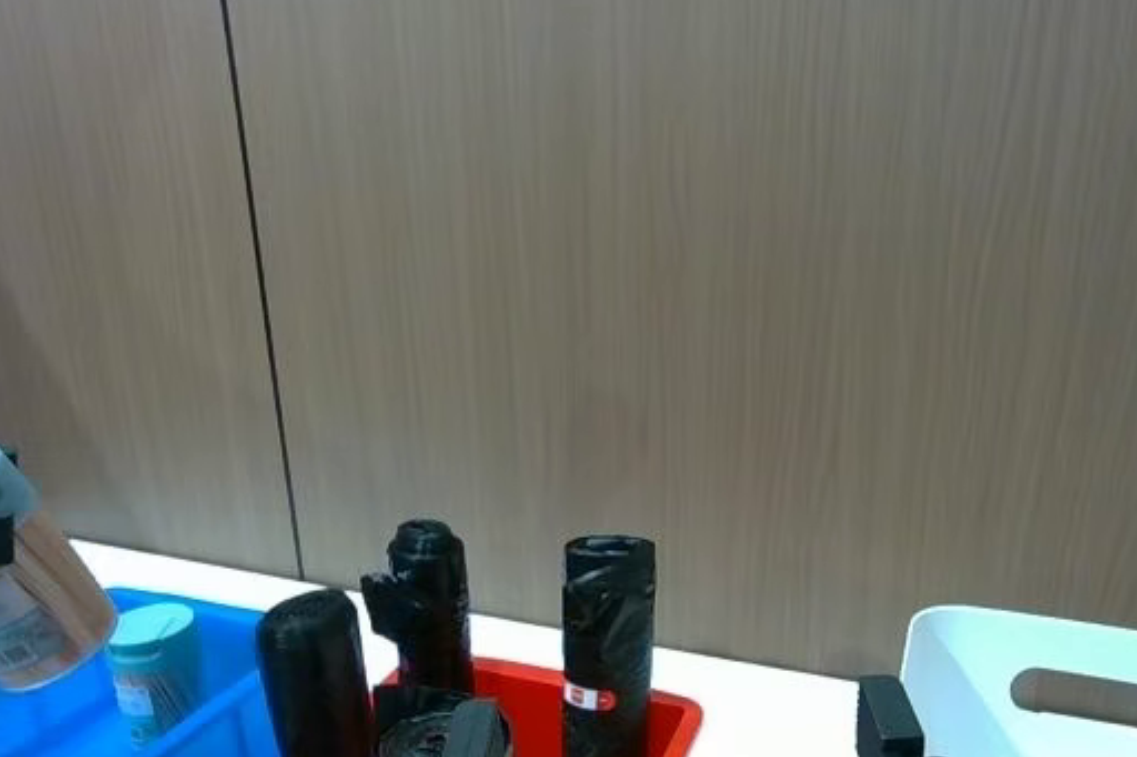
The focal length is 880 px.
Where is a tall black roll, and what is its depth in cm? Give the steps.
Position in the image: (607, 596)
Edge pixels: (565, 695), (647, 695)
Apparent span = 647 - 565 = 82 px
Physical span: about 4.1 cm
Distance = focal length * physical span / apparent span = 880 * 4.1 / 82 = 44.0 cm
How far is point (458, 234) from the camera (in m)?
0.61
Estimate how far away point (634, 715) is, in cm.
43.5
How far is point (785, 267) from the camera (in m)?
0.54
